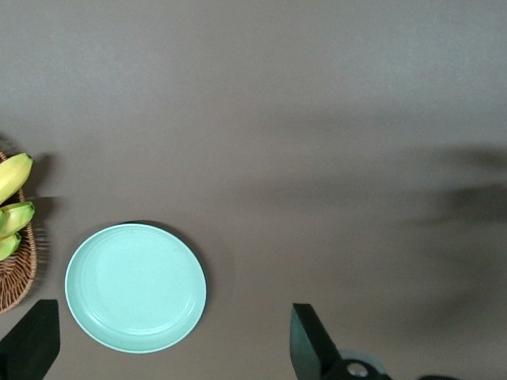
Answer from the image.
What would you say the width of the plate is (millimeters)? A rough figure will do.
199
